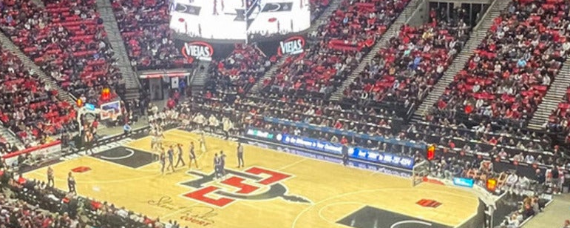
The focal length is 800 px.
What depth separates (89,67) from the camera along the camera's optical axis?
50.5 metres

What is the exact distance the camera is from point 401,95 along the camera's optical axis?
43362 mm

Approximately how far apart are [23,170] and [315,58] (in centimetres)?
2015

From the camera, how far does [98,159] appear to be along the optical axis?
1535 inches

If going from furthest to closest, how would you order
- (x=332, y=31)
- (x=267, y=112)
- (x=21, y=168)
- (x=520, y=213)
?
(x=332, y=31) > (x=267, y=112) > (x=21, y=168) > (x=520, y=213)

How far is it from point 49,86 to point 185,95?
28.4 ft

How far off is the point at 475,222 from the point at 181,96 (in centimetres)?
2636

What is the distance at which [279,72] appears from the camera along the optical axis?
49787 millimetres

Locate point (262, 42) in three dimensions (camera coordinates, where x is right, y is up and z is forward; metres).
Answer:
(-1.16, 3.55, 40.14)

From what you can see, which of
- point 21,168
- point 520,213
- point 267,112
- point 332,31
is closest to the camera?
point 520,213

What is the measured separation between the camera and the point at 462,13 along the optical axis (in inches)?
1963

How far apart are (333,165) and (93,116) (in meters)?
14.3

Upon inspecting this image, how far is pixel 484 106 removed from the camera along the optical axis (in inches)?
1586

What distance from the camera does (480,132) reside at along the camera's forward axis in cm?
3794

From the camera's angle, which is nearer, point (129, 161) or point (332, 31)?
point (129, 161)

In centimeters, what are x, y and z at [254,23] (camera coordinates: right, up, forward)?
(-148, 436, 3893)

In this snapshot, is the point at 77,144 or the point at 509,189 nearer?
the point at 509,189

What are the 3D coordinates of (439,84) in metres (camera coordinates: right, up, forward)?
(8.37, 1.60, 43.84)

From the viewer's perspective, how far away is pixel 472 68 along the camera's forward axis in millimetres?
43369

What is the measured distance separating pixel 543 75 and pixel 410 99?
6.76 meters

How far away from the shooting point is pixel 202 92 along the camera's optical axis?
50.0 meters

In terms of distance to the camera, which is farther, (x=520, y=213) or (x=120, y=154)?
(x=120, y=154)

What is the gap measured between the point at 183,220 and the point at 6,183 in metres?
8.54
